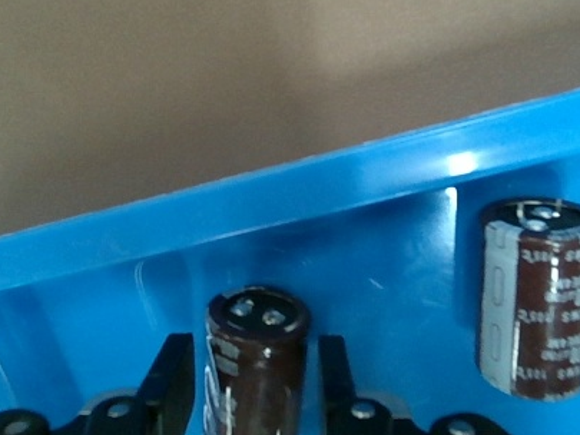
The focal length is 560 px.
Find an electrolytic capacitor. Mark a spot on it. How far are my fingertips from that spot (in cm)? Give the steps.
Where the fingertips would meet: at (253, 386), depth: about 16.4 cm
Electrolytic capacitor: at (257, 401), depth: about 14.0 cm
Ahead = object depth - fingertip depth = 14.0 - 16.4 = -2.4 cm
Right of the fingertips: about 0.2 cm
Down from the fingertips: about -0.5 cm
Distance = sqrt(ahead^2 + right^2 + down^2) = sqrt((-2.4)^2 + 0.2^2 + (-0.5)^2) = 2.5 cm
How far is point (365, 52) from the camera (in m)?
0.151
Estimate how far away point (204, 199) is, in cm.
13.0
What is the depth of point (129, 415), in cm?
11.6
